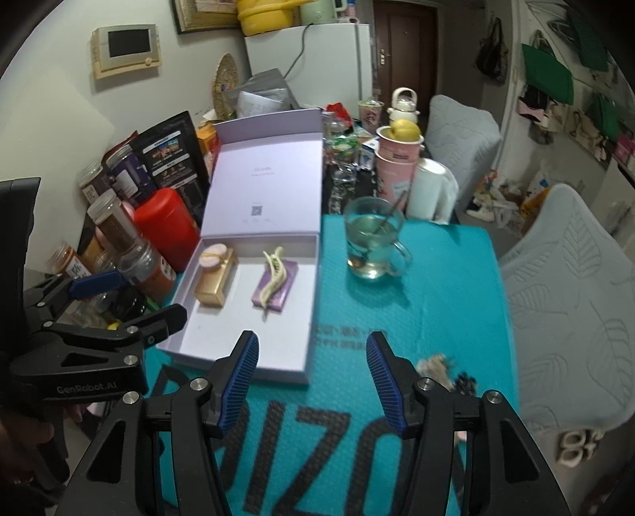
1. How far is the pink round compact at (x=213, y=256) from me, looking through this camera?
About 15.3 inches.
2. Between the open lavender gift box at (x=277, y=349) and the spoon at (x=357, y=262), what's the distance?
7.0 inches
3. The beige hair ornament at (x=436, y=364) further away than the spoon at (x=357, y=262)?
No
4. Let me know the depth of the gold box at (x=214, y=284).
About 14.5 inches.
